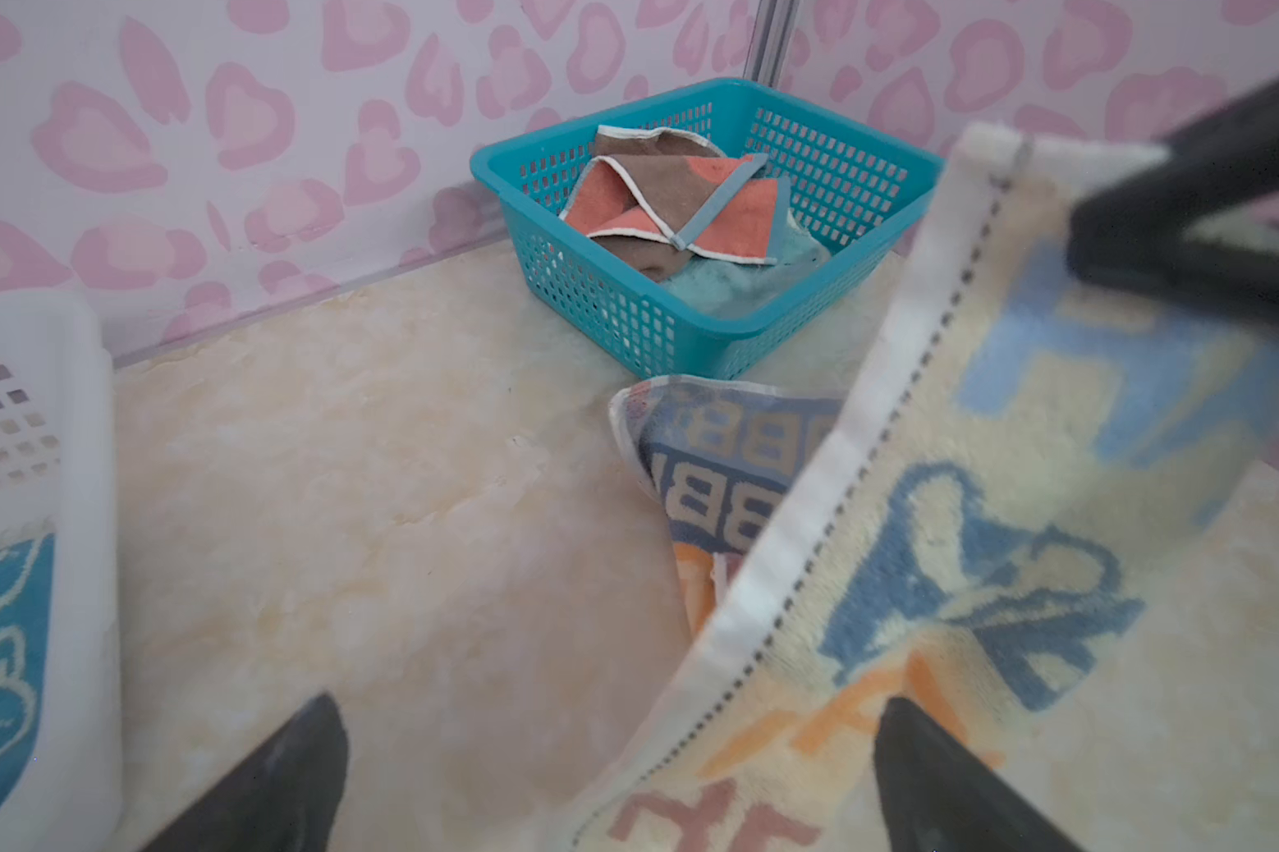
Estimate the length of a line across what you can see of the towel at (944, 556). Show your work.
Physical span: about 8.2 cm
Endpoints: (801, 471), (1102, 650)
Span in the image = sqrt((1102 - 801)^2 + (650 - 471)^2) = 350 px
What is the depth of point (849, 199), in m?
0.539
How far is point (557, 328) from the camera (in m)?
0.459
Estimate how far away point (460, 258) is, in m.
0.512
